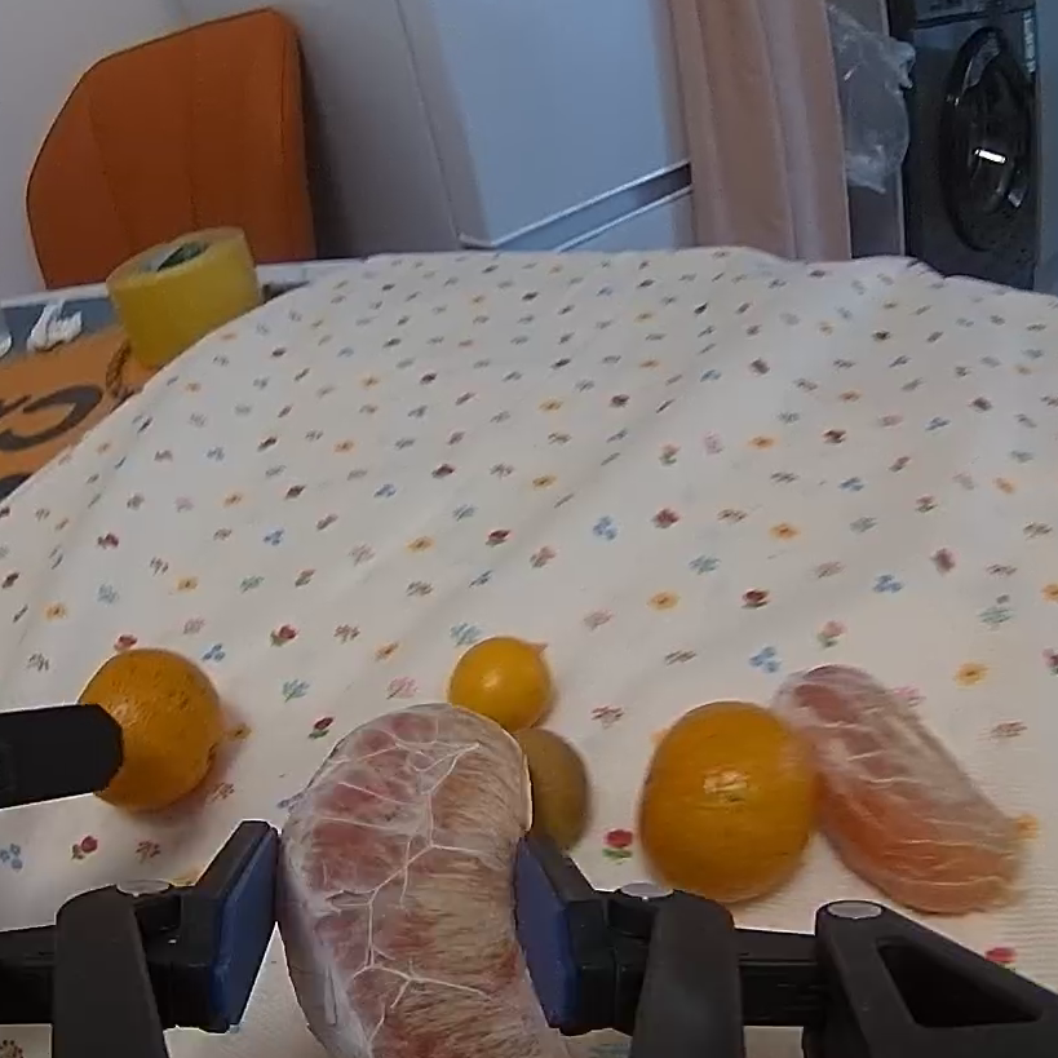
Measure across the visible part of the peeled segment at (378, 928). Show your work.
Real size ≈ 3.0 cm
Opposite edges: (285, 945), (511, 904)
Size in the image = √((511 - 285)² + (945 - 904)²) = 230 px
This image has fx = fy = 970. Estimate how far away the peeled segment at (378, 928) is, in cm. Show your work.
Depth = focal length × real size / size in the image = 970 × 3.0 / 230 = 12.7 cm
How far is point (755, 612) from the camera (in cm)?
24.9
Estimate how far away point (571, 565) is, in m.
0.275
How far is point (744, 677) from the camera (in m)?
0.230
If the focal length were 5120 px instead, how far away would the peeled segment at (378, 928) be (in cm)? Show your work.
Depth = focal length × real size / size in the image = 5120 × 3.0 / 230 = 66.8 cm
